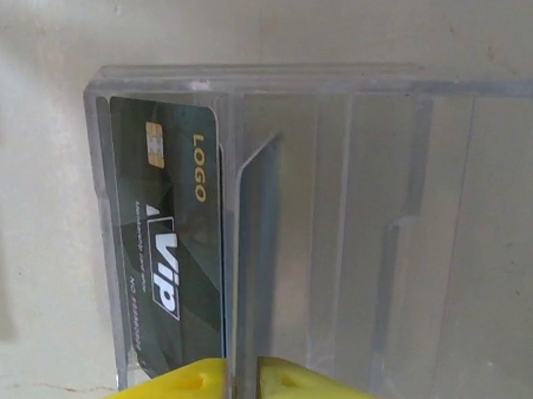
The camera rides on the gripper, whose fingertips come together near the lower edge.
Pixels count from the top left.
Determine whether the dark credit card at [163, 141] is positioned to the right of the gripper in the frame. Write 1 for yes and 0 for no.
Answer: 0
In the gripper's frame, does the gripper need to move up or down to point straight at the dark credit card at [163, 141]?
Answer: up
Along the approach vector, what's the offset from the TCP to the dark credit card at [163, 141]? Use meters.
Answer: 0.035
